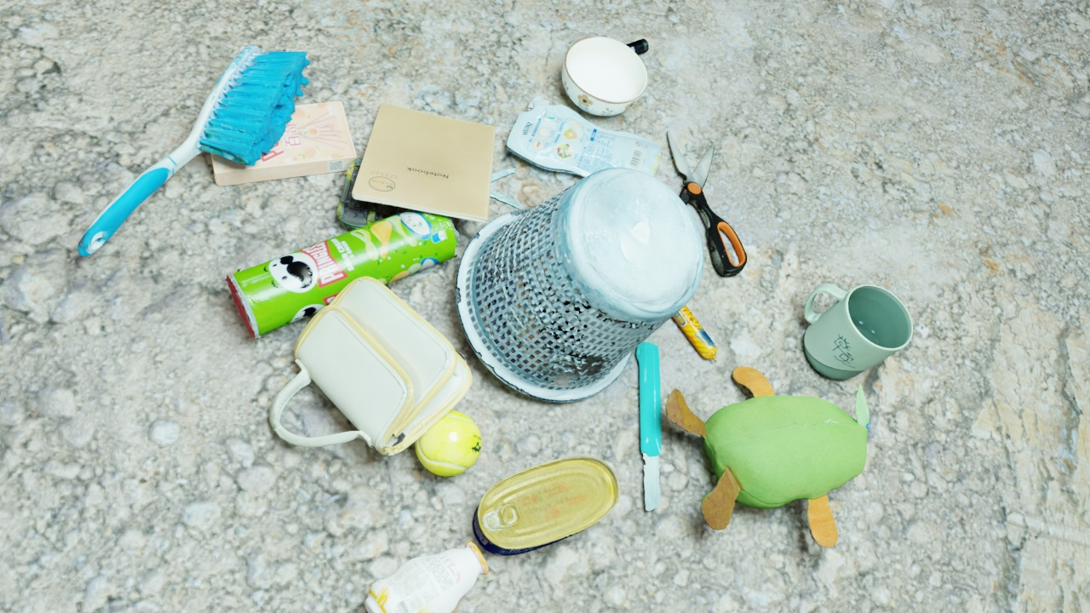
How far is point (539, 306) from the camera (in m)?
0.88
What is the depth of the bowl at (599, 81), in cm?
103.8
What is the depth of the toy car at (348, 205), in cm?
89.0
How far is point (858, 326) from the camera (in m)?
0.88
